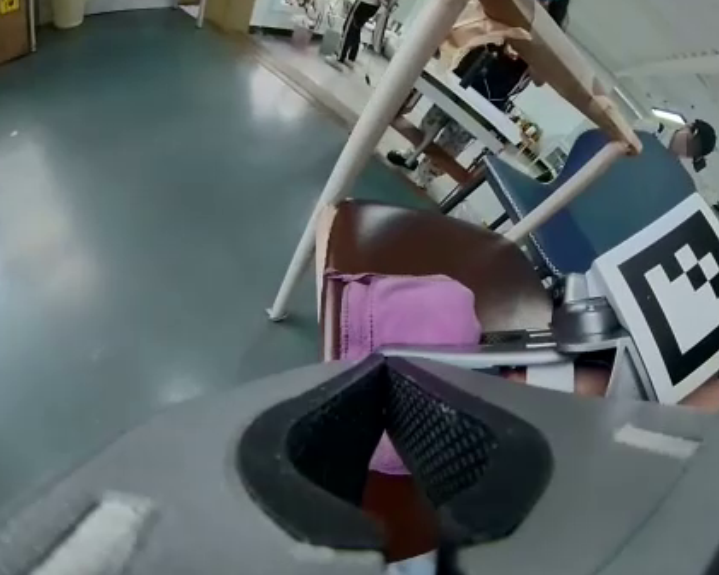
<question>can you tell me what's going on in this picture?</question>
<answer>a gripper is reaching toward something soft resting on a chair in a busy indoor room, with people in the background.</answer>
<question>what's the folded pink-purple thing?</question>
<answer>it's a piece of cloth, maybe a towel.</answer>
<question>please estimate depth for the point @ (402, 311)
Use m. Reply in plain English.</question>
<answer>About 0.166 m.</answer>
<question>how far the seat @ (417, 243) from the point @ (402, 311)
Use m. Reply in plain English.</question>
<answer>About 0.142 m, straight-line.</answer>
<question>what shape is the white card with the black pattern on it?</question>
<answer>it's a flat square.</answer>
